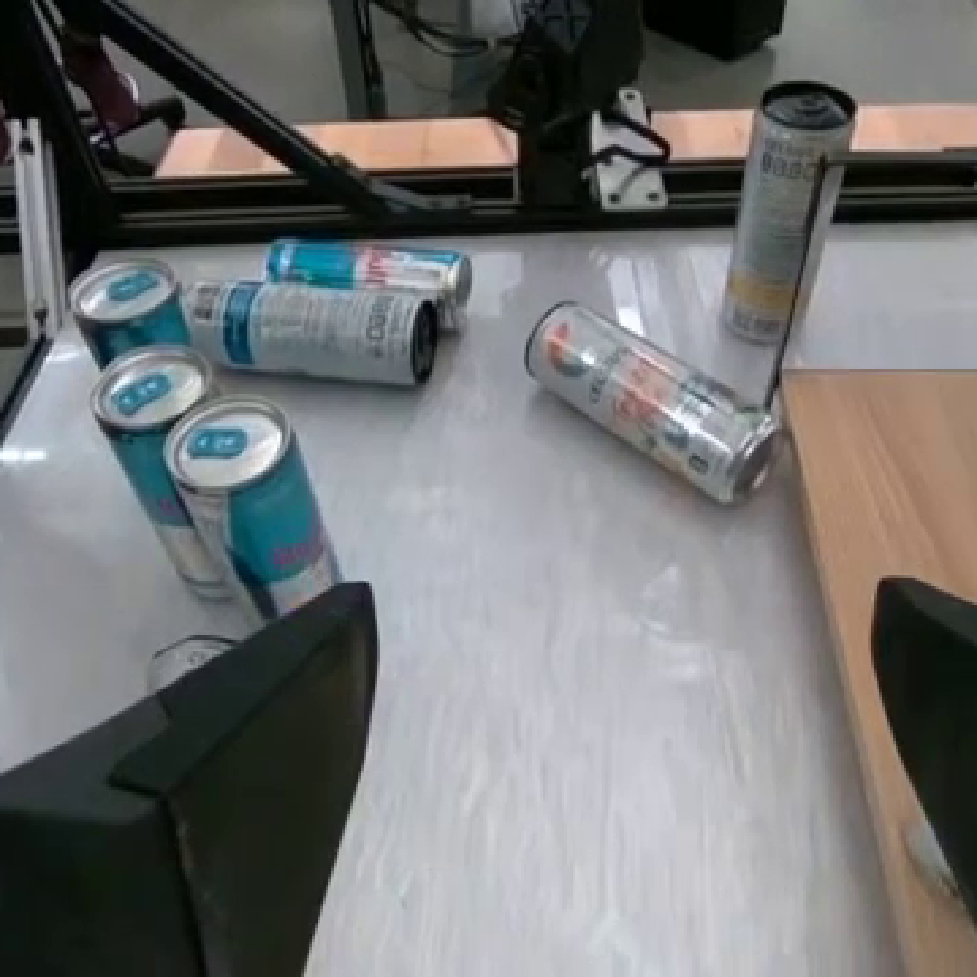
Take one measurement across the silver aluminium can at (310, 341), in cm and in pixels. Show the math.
Physical size ≈ 5.3 cm
Edge pixels: (308, 376), (313, 290)
Size in the image = √((313 - 308)² + (376 - 290)²) = 86 px
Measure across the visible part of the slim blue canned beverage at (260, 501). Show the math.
Physical size ≈ 4.9 cm
Edge pixels: (201, 531), (308, 478)
Size in the image = √((308 - 201)² + (531 - 478)²) = 119 px
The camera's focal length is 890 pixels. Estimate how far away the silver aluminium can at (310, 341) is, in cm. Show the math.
Depth = focal length · physical size / size in the image = 890 · 5.3 / 86 = 54.8 cm
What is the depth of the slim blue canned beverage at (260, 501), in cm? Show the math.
Depth = focal length · physical size / size in the image = 890 · 4.9 / 119 = 36.6 cm
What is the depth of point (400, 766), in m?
0.411
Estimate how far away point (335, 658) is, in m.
0.089
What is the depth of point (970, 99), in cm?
244.8
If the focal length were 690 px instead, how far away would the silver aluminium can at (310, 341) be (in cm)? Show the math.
Depth = focal length · physical size / size in the image = 690 · 5.3 / 86 = 42.5 cm
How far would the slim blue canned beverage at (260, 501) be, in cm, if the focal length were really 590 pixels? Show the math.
Depth = focal length · physical size / size in the image = 590 · 4.9 / 119 = 24.3 cm
